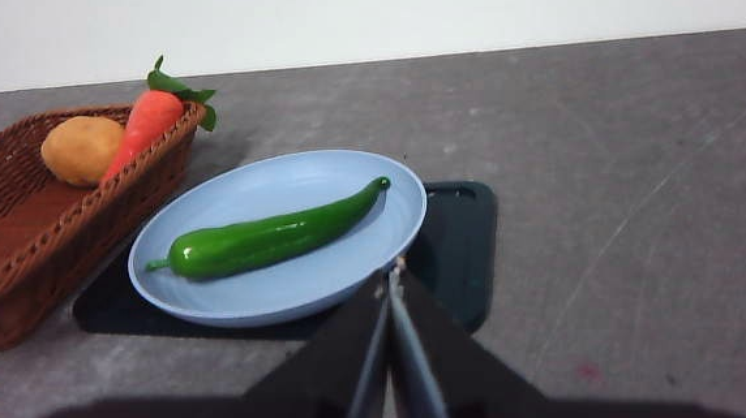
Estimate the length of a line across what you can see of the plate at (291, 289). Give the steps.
Actual size ≈ 18.7 cm
Opposite edges: (134, 287), (424, 191)
Apparent size = sqrt((424 - 134)^2 + (287 - 191)^2) = 305 px
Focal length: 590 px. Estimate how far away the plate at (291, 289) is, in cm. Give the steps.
Distance = focal length * actual size / apparent size = 590 * 18.7 / 305 = 36.2 cm
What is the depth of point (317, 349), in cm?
9.2
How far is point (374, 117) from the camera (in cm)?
60.8
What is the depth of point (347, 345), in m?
0.093
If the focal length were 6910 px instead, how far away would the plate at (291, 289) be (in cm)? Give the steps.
Distance = focal length * actual size / apparent size = 6910 * 18.7 / 305 = 423.7 cm
